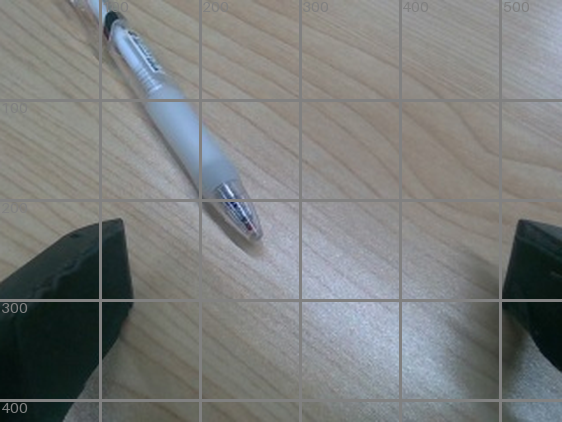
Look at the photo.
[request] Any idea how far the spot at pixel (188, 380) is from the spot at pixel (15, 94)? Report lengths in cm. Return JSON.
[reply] {"answer_cm": 11.1}
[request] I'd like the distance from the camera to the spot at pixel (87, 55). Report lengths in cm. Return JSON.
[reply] {"answer_cm": 13.5}
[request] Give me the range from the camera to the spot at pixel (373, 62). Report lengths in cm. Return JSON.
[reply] {"answer_cm": 13.3}
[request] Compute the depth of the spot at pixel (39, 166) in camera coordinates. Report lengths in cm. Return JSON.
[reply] {"answer_cm": 11.5}
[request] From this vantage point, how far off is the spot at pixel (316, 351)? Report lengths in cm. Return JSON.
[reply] {"answer_cm": 9.1}
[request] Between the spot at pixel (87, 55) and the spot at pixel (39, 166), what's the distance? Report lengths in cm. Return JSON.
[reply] {"answer_cm": 4.7}
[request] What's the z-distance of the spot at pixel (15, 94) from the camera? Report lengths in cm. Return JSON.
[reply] {"answer_cm": 12.7}
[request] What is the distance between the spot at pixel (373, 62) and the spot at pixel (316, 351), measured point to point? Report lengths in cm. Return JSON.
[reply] {"answer_cm": 9.8}
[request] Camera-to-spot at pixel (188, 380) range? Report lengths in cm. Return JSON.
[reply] {"answer_cm": 8.9}
